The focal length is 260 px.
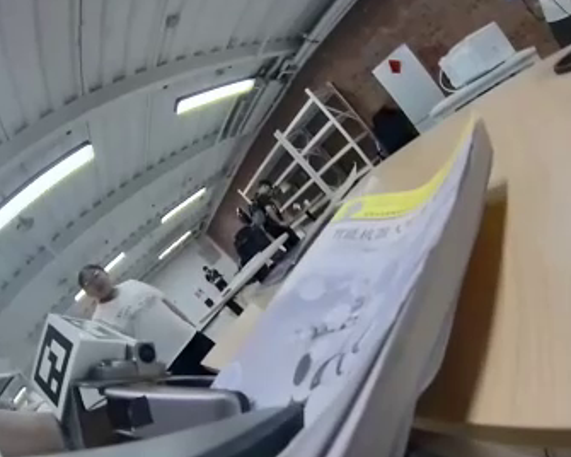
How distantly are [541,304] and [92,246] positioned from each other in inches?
213.45

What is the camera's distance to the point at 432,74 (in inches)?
116.60

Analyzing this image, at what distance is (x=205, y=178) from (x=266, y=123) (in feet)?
6.389

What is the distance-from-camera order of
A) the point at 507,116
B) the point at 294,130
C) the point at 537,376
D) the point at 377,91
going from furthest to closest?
the point at 294,130, the point at 377,91, the point at 507,116, the point at 537,376

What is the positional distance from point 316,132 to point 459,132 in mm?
4413

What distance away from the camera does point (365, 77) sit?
11.701 ft

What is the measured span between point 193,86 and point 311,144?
1.904 m

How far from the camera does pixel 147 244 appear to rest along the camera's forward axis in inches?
220.52

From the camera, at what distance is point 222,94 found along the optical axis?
3151 mm

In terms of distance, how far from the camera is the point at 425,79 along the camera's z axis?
101.51 inches

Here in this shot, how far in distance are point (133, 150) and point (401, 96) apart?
347.3cm

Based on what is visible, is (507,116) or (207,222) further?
(207,222)

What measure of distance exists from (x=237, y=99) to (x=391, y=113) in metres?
2.438

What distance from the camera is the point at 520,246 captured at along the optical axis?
0.382 feet

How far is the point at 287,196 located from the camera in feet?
17.504

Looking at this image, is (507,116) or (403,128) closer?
(507,116)

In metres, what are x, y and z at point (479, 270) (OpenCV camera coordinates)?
(0.125, 0.023, 0.135)

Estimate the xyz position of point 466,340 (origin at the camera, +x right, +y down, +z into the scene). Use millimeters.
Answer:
(93, 55, 103)

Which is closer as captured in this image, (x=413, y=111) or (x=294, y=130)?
(x=413, y=111)

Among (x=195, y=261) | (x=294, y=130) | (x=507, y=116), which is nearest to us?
(x=507, y=116)

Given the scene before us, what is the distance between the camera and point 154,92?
2.766 metres

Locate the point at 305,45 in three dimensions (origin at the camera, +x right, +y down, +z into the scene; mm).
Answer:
(209, -2674, 3466)

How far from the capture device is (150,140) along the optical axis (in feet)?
11.470
